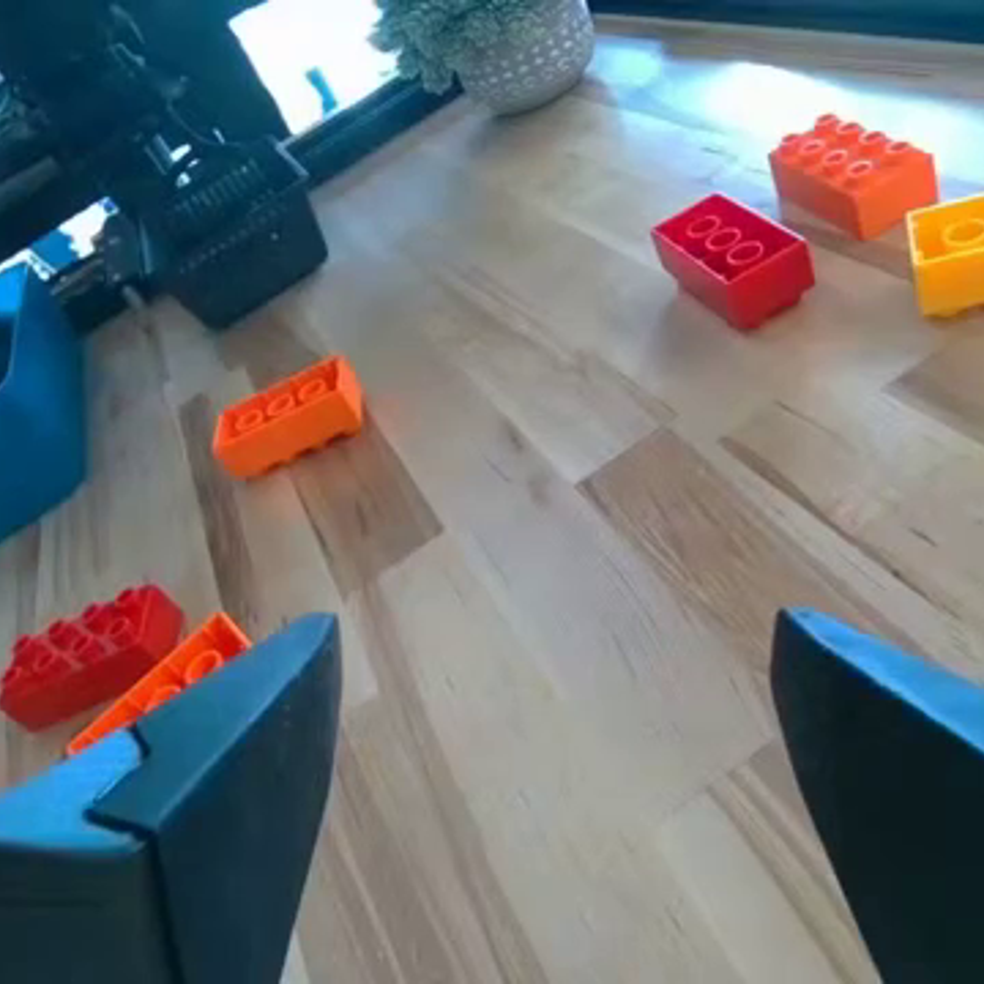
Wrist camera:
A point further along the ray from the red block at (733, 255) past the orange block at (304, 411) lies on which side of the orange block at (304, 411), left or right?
left
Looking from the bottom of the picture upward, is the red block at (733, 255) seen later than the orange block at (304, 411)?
yes
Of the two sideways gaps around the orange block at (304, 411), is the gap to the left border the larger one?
no
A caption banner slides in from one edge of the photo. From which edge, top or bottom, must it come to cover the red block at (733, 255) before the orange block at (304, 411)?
top
